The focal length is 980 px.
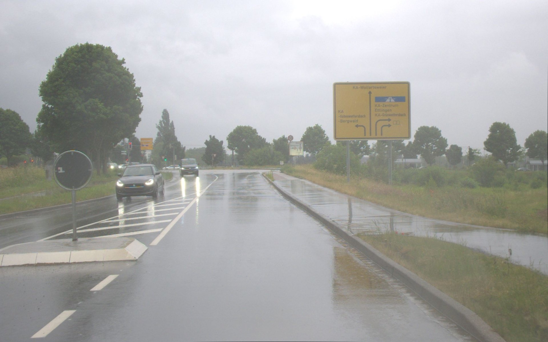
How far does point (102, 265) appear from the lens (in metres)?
14.5

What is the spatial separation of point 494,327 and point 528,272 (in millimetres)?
3441

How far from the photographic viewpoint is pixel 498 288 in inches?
403

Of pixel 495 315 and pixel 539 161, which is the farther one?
pixel 539 161

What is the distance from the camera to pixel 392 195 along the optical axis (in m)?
31.9

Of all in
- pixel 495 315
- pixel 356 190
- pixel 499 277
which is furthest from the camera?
pixel 356 190

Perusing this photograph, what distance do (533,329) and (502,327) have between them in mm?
344

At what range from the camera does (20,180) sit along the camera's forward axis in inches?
2027

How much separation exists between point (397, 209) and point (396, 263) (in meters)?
12.3

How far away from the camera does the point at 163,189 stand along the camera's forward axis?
42305 mm

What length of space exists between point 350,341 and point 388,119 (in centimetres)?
1044

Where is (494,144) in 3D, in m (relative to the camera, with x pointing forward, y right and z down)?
(45.06, 10.25, -1.04)

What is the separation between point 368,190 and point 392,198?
2.49m

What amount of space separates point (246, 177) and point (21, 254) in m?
31.4

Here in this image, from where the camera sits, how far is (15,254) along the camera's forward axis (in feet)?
49.2

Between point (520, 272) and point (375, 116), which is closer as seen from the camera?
point (520, 272)

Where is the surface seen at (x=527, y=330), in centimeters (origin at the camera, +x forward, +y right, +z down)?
(843, 220, 140)

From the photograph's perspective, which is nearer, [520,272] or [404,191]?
[520,272]

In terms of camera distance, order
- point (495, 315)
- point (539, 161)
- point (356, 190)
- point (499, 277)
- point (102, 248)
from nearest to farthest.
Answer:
1. point (495, 315)
2. point (499, 277)
3. point (102, 248)
4. point (356, 190)
5. point (539, 161)

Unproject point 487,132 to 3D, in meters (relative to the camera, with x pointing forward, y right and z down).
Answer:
(45.11, 9.95, -1.63)

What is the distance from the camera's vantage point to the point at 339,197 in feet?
151

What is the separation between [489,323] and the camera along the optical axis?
8.84 meters

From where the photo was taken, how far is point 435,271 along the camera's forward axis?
12.8 m
